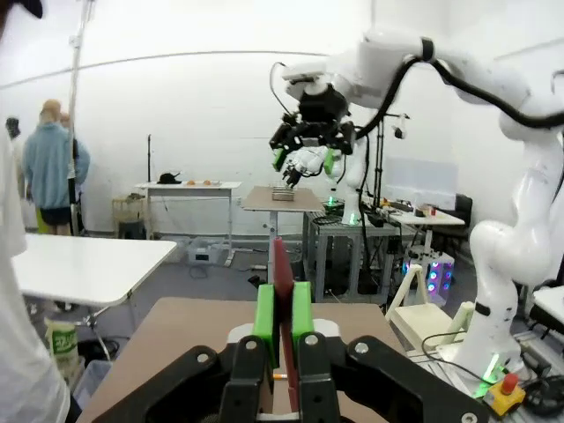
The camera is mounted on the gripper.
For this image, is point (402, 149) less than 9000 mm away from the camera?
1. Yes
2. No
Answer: 1
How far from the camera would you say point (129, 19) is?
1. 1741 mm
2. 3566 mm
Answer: 2
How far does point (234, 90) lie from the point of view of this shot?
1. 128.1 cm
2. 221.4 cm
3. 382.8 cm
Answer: 3
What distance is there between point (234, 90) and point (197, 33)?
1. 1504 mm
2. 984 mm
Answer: 2
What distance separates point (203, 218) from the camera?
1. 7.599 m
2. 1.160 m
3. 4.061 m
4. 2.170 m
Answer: 3
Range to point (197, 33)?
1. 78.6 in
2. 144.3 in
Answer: 2
